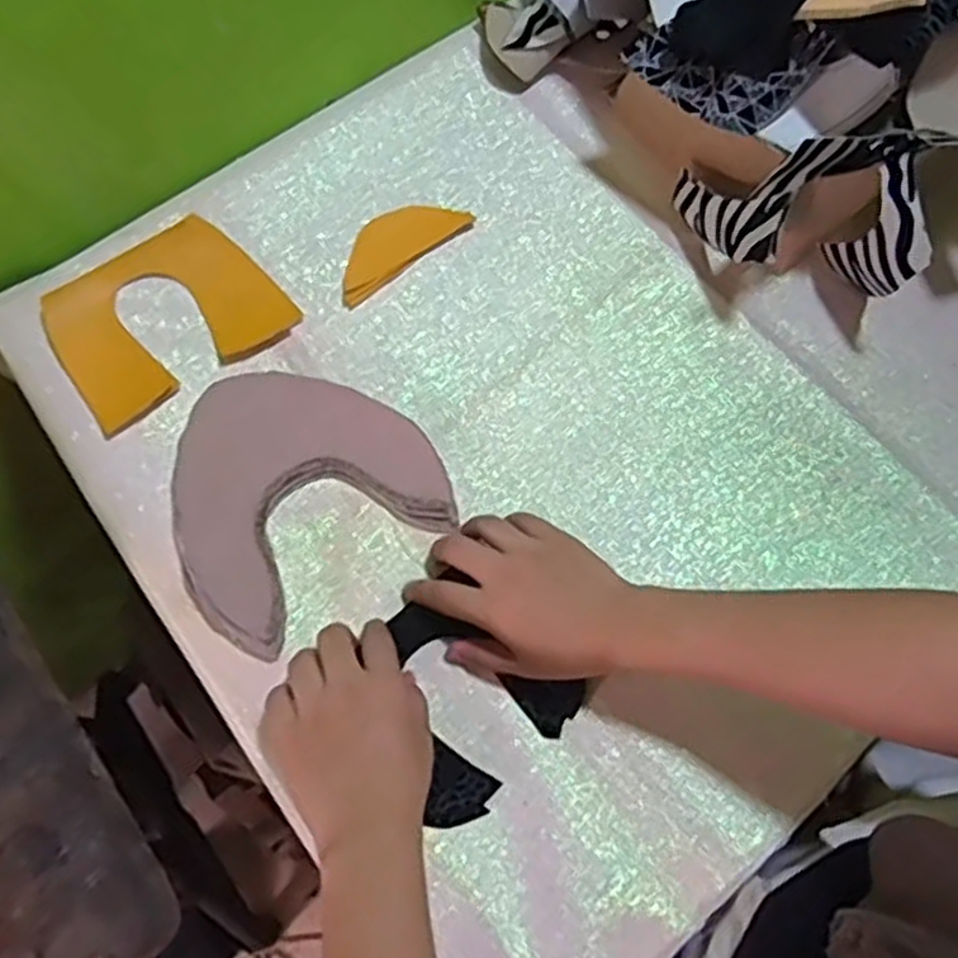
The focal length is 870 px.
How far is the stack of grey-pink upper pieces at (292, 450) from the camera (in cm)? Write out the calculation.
Opposite edges: (192, 602), (420, 429)
Actual size: about 18.6 cm
Size in the image = sqrt((420 - 192)^2 + (602 - 429)^2) = 286 px
Distance = focal length * actual size / size in the image = 870 * 18.6 / 286 = 56.6 cm
